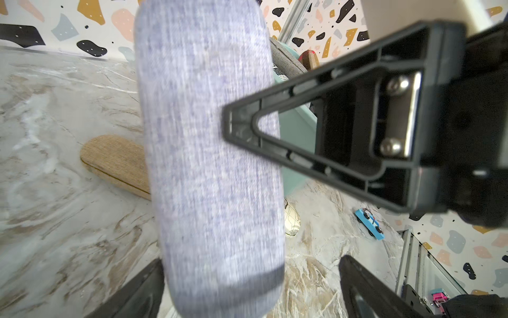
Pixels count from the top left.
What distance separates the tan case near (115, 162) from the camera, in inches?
Looks like 9.2 inches.
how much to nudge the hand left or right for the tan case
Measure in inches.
7.0 inches left to line up with the tan case.
